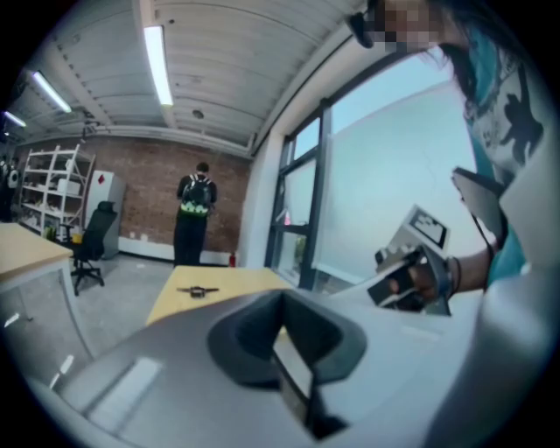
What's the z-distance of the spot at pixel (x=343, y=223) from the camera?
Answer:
3.3 ft
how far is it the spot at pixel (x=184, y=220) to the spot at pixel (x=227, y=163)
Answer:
6.3 ft
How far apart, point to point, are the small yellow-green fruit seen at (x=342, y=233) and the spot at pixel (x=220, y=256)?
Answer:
I can't tell, because I don't see any small yellow-green fruit.
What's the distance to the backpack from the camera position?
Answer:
4.5 ft
